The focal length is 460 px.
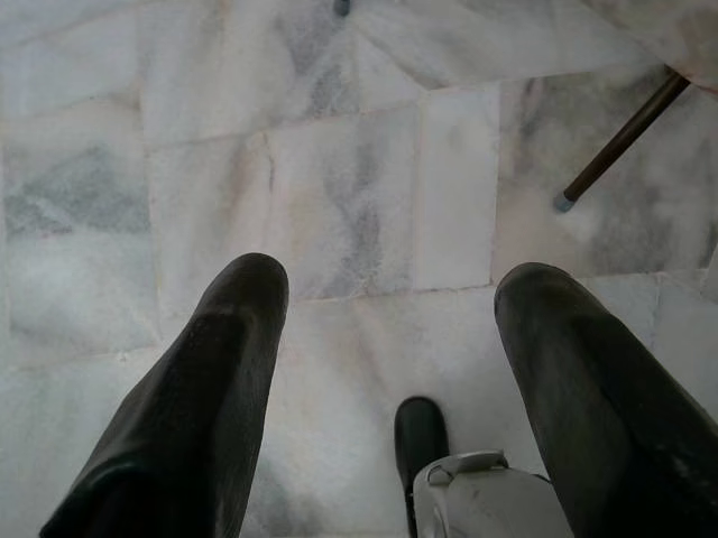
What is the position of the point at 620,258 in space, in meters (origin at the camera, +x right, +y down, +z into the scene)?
(0.357, -0.008, 0.626)

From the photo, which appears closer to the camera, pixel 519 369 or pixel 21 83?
pixel 519 369

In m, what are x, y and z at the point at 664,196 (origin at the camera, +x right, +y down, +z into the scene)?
(0.423, -0.095, 0.633)

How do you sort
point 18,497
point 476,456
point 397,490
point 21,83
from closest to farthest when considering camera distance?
1. point 476,456
2. point 397,490
3. point 18,497
4. point 21,83

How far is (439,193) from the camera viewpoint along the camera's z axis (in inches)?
25.99

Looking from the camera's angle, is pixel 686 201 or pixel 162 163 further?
pixel 162 163

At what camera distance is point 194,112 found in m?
0.727

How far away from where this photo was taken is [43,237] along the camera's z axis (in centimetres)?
72.8

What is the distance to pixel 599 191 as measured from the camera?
0.641 metres

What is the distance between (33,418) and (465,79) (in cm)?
83.6

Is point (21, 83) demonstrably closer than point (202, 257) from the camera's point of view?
No

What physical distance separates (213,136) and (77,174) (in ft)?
0.785

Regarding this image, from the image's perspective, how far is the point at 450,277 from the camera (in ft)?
2.099

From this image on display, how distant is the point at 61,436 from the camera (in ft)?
2.212

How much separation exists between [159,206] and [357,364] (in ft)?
1.290

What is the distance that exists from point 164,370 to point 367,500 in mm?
628

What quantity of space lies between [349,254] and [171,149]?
33.9 cm

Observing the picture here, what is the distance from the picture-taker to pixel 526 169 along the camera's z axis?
2.145 feet

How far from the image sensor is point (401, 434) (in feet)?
1.954

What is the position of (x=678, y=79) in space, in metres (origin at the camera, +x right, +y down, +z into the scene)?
(0.324, -0.191, 0.464)

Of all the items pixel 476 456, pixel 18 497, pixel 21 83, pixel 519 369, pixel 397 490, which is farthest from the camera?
pixel 21 83

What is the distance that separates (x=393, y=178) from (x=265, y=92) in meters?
0.251

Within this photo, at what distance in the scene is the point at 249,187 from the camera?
0.694 metres
